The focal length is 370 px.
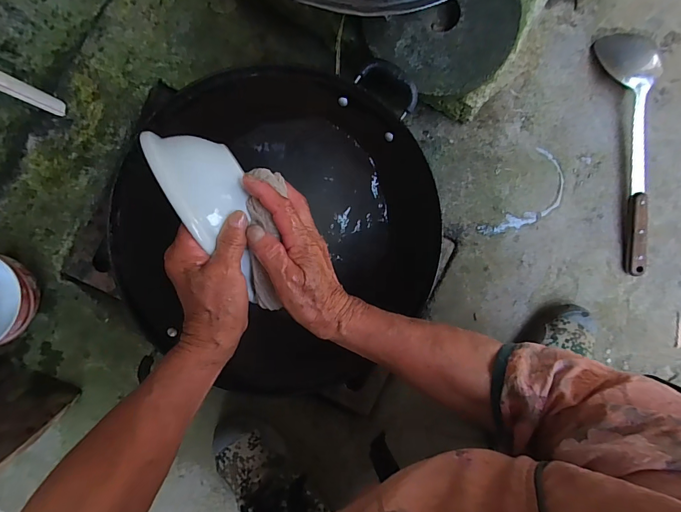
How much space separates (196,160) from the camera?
33.1 cm

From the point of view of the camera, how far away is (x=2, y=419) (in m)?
0.479

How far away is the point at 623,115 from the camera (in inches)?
22.33

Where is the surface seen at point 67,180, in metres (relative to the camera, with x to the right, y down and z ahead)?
(-0.390, -0.108, 0.532)

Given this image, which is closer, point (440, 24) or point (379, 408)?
point (440, 24)

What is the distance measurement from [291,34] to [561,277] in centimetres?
55.1

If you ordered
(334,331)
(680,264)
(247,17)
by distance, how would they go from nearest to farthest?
(334,331)
(247,17)
(680,264)

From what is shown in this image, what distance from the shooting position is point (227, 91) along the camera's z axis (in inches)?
17.77

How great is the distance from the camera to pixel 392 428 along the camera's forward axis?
577mm

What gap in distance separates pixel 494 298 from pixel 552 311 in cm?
8.7

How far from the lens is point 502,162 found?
56.8 centimetres

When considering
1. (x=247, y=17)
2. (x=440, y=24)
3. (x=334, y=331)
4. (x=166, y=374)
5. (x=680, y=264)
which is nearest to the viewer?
(x=166, y=374)

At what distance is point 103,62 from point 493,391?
0.629 meters

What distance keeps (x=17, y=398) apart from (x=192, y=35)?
560 mm

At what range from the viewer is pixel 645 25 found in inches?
22.47

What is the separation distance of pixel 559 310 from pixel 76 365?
727 millimetres

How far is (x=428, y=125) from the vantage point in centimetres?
56.5

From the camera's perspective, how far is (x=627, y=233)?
576 millimetres

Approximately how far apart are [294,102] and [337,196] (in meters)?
0.135

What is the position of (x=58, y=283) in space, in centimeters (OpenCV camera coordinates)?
(-41.3, 4.0, 54.4)

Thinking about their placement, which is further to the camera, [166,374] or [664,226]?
[664,226]

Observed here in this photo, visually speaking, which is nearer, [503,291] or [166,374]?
[166,374]

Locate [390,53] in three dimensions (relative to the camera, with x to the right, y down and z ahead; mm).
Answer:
(62, -251, 463)
